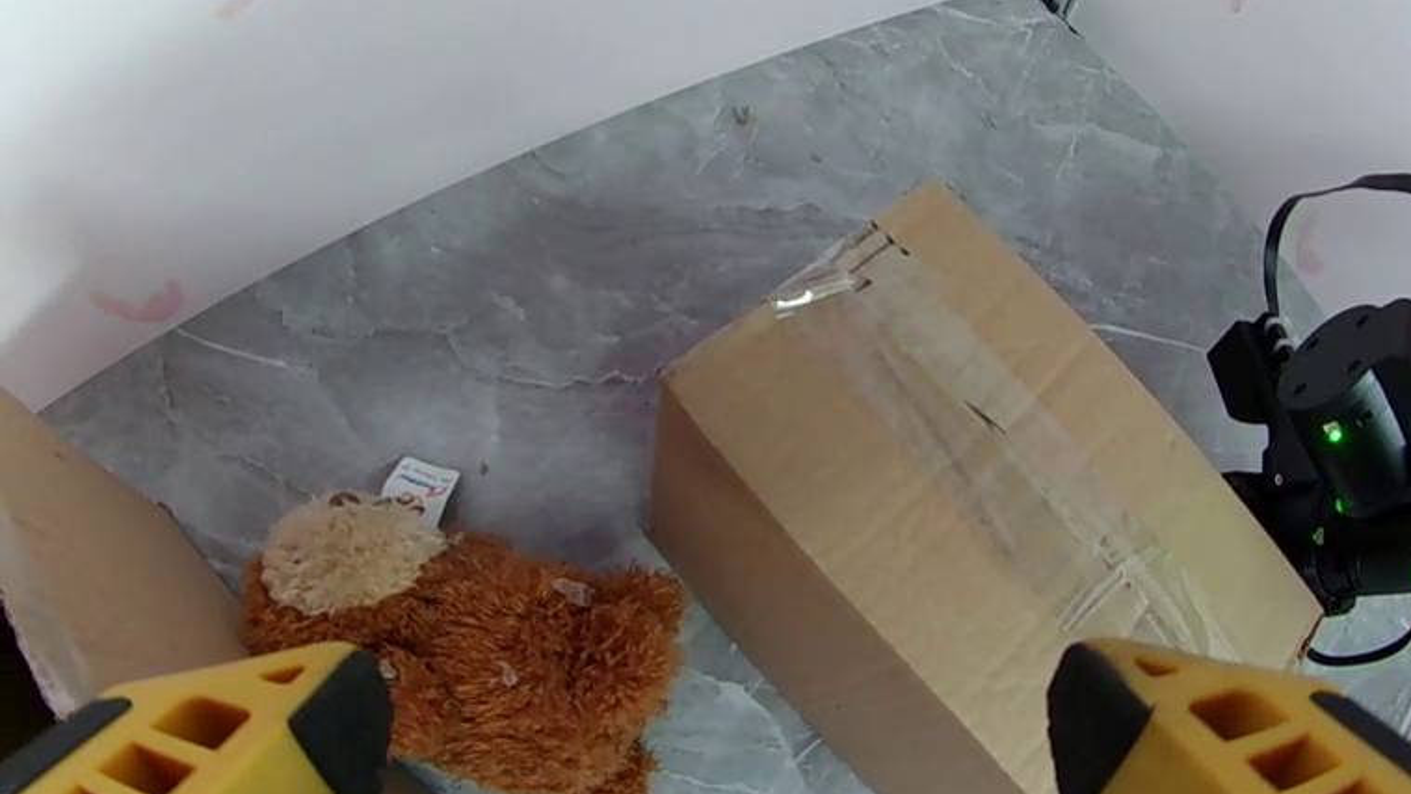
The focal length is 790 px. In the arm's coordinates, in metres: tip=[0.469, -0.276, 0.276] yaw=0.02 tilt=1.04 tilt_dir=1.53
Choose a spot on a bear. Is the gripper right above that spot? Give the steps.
Bear: pixel (482, 642)
Spot straight below the gripper: (665, 730)
Offset right in the image ≈ -0.068 m
Offset up in the image ≈ 0.025 m
Image right, in the arm's axes = (cos(yaw), sin(yaw)) = (cos(0.02), sin(0.02)) = (1.000, 0.020)
Image up, in the arm's axes = (-sin(yaw), cos(yaw)) = (-0.020, 1.000)
Move = offset right · image right + offset up · image up = -0.068 · (1.000, 0.020) + 0.025 · (-0.020, 1.000) = (-0.069, 0.024) m
New position = tip + move = (0.469, -0.276) + (-0.069, 0.024) = (0.400, -0.252) m
Distance to move = √((-0.069)² + 0.024²) = 0.073 m
Lined up (within 0.02 m)? 0.073 ≥ 0.02, so no
